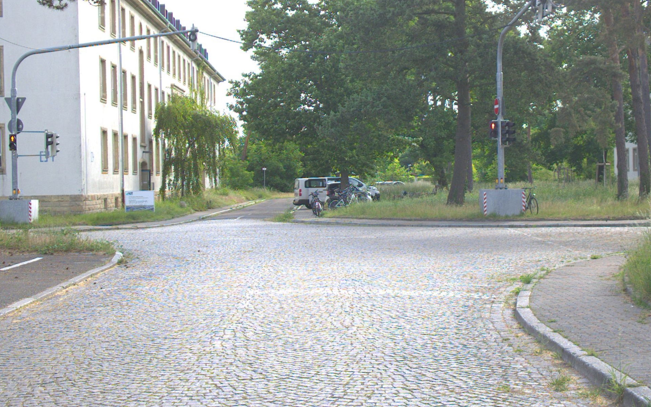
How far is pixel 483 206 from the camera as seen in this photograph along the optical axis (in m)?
47.9

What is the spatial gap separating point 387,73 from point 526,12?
8565mm

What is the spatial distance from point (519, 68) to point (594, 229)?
38.7 feet

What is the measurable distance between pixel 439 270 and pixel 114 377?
10.9m

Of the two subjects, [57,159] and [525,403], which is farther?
[57,159]

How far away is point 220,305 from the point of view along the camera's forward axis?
1466 centimetres

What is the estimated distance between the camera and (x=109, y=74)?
2220 inches

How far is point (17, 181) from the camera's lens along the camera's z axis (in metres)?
52.2

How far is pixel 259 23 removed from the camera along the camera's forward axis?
198 ft

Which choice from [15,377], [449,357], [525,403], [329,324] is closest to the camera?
[525,403]

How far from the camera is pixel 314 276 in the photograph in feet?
60.8

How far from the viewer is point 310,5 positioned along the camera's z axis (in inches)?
2386

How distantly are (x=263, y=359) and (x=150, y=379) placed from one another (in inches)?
48.3

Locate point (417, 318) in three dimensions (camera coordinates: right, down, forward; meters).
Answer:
(1.03, 1.28, 13.10)

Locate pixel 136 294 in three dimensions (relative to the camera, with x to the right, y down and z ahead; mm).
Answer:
(-2676, 1283, 16529)

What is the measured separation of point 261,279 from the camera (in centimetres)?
1826

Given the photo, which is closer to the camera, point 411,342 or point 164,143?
point 411,342

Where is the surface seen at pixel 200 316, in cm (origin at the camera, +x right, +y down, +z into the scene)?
(-144, 129, 1345)

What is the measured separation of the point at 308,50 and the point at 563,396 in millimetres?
50796

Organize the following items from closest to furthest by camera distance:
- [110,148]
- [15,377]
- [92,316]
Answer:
[15,377] < [92,316] < [110,148]

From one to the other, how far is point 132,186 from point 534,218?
92.5ft

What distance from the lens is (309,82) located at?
58316mm

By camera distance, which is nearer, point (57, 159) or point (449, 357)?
point (449, 357)
